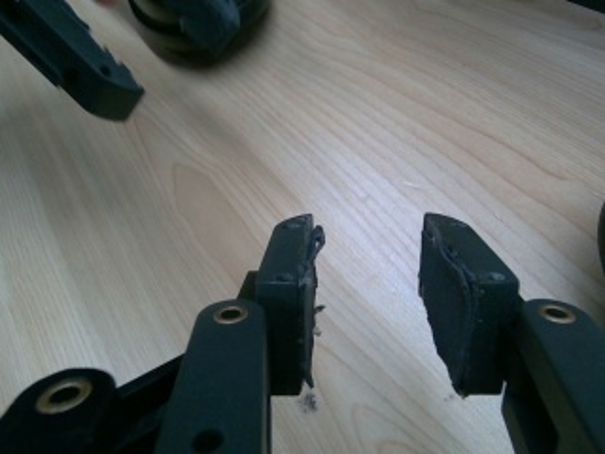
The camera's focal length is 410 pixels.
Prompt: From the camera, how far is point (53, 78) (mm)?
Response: About 142 mm

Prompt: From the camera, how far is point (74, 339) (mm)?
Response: About 195 mm

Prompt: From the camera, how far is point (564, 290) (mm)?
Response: About 147 mm

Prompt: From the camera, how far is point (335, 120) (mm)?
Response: About 222 mm

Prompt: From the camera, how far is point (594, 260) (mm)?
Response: About 150 mm

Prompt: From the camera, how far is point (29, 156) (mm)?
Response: About 275 mm

